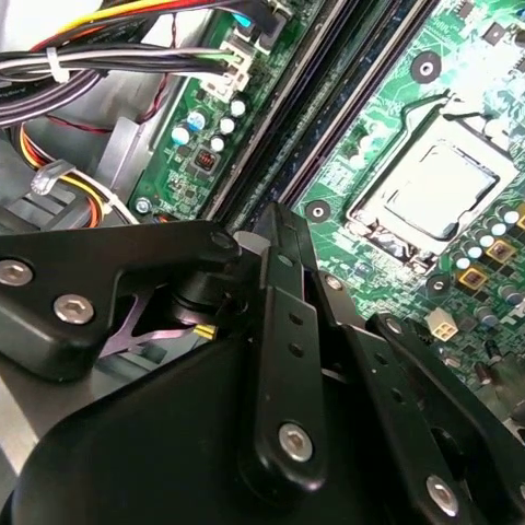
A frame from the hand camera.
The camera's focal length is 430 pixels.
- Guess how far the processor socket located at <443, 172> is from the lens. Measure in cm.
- 18.8 centimeters
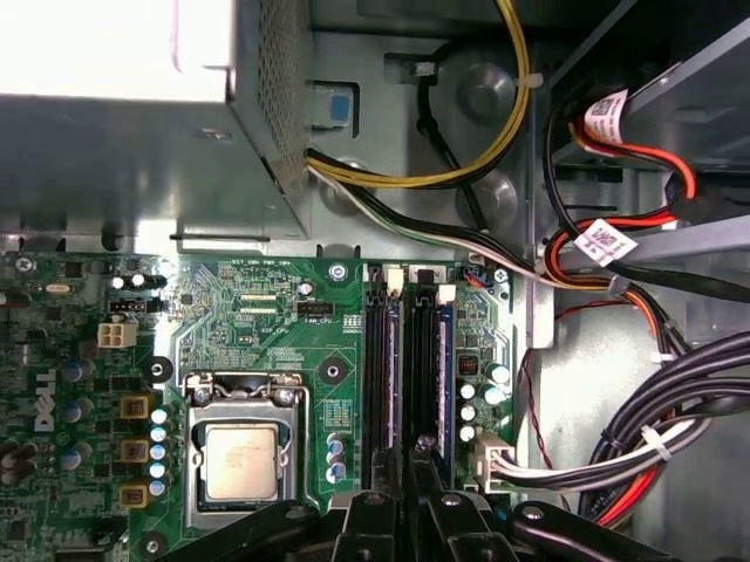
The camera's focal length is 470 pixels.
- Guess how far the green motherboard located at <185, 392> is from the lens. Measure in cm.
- 19.4 centimeters
